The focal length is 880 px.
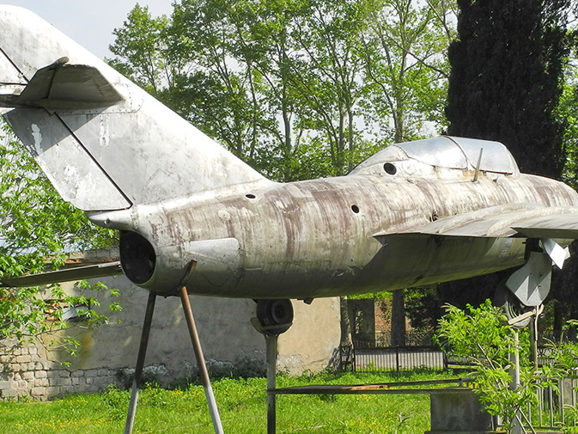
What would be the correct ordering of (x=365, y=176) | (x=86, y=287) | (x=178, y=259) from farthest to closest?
(x=86, y=287) > (x=365, y=176) > (x=178, y=259)

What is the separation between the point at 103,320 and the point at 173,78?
19.1 meters

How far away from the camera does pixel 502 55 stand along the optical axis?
92.9 ft

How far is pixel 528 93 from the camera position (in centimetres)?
2788

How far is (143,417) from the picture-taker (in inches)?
710

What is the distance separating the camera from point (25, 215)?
23811mm

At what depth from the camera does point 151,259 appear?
9740mm

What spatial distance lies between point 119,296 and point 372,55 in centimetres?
1844

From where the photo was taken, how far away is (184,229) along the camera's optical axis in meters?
9.59

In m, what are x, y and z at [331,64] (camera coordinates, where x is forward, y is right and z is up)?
(39.30, 1.88, 6.85)

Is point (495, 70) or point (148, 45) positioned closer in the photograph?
point (495, 70)

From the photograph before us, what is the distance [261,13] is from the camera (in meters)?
39.2

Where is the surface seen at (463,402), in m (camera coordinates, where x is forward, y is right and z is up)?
(11.88, 2.34, -2.48)

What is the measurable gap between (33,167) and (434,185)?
15196 millimetres

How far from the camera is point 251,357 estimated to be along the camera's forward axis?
85.4 feet

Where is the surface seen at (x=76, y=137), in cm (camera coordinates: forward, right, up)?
(997, -238, 90)

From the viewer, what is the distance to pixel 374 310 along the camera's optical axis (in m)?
62.1

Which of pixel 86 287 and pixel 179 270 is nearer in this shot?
pixel 179 270

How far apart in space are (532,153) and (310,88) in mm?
13983

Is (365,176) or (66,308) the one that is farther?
(66,308)

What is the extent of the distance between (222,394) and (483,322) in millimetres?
13708

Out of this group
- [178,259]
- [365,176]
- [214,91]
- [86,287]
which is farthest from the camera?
[214,91]

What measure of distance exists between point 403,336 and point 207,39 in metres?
16.5
